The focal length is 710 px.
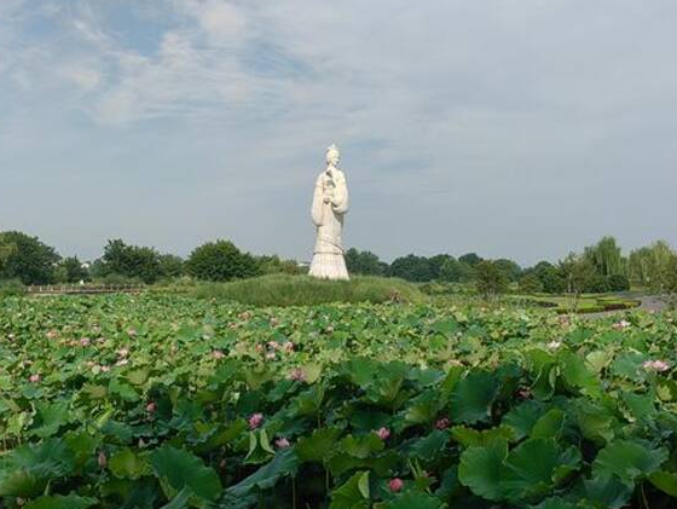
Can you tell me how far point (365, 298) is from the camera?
1821 centimetres

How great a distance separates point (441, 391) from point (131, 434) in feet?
3.55

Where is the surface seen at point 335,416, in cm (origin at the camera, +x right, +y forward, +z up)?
(-1, 234, -54)

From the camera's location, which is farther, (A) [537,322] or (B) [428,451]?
(A) [537,322]

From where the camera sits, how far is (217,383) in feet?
9.15

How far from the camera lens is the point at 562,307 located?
73.0 ft

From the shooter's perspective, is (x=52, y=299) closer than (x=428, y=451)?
No

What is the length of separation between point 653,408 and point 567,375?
0.97 feet

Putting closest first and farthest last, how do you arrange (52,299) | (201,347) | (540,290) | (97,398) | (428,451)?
1. (428,451)
2. (97,398)
3. (201,347)
4. (52,299)
5. (540,290)

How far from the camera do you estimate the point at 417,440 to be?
6.68 feet

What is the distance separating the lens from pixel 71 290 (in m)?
39.1

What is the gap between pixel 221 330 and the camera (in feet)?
20.7

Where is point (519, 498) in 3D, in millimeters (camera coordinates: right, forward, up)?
(378, 1472, -511)

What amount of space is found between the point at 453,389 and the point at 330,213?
20.5m

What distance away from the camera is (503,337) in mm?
5486

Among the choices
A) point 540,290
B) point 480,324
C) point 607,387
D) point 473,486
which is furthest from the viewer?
point 540,290

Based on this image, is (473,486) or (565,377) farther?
(565,377)

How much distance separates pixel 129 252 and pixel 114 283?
11.8 meters

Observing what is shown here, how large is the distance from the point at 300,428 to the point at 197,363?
2.10m

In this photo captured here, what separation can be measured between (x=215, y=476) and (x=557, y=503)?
82cm

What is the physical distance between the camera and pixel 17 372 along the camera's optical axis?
472 cm

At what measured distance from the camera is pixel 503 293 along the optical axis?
98.2ft

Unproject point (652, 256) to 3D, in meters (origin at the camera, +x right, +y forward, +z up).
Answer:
(22.43, 50.67, -0.18)
